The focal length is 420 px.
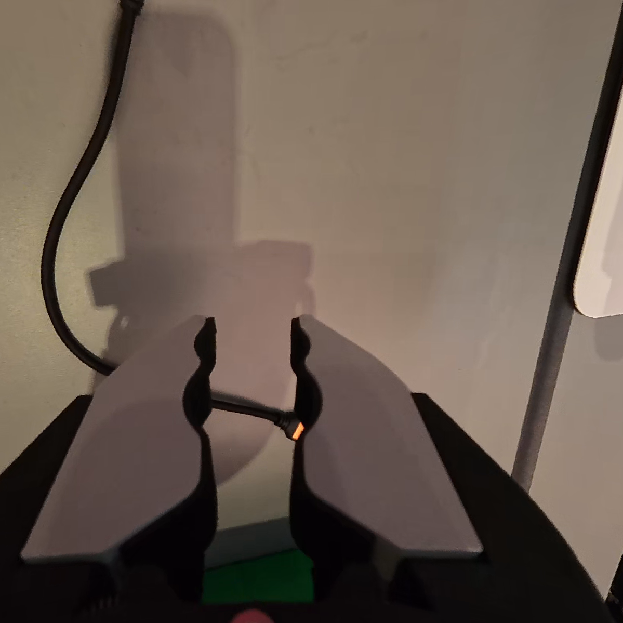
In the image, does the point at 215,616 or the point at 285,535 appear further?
the point at 285,535

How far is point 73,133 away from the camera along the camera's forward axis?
157 mm

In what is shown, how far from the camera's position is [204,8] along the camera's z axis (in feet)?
0.55

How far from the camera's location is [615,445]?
0.38 meters

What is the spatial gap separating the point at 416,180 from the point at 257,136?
8.7cm

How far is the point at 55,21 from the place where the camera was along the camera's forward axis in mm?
147

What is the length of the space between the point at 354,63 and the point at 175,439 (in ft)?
0.61

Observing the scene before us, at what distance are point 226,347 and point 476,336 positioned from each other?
16.1 cm

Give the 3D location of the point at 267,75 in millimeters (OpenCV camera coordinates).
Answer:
(-20, -98, 185)

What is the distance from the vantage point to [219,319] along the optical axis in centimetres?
20.1

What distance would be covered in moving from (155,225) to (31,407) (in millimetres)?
99

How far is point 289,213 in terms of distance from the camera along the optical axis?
204 millimetres

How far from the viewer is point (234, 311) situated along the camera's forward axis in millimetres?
203

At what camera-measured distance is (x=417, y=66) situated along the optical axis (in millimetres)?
214

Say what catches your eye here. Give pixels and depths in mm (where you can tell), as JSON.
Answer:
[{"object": "black cable", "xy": [79, 179]}, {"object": "pale tabletop", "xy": [408, 63], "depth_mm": 212}]

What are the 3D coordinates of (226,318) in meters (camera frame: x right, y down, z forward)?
(-0.043, 0.004, 0.202)

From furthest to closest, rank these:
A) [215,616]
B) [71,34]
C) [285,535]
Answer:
[285,535] → [71,34] → [215,616]
